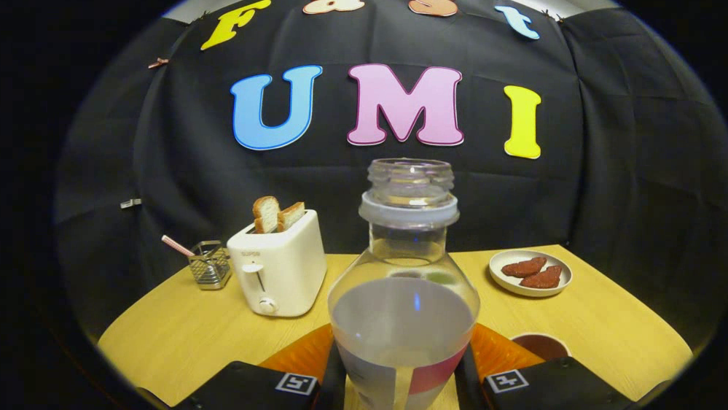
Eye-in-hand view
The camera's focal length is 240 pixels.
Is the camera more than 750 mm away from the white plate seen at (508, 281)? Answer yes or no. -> No
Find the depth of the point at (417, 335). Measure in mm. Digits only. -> 70
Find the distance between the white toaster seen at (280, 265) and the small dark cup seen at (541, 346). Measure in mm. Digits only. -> 358
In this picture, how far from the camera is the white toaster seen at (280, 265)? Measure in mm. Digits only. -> 334
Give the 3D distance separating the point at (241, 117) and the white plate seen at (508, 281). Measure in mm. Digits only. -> 874
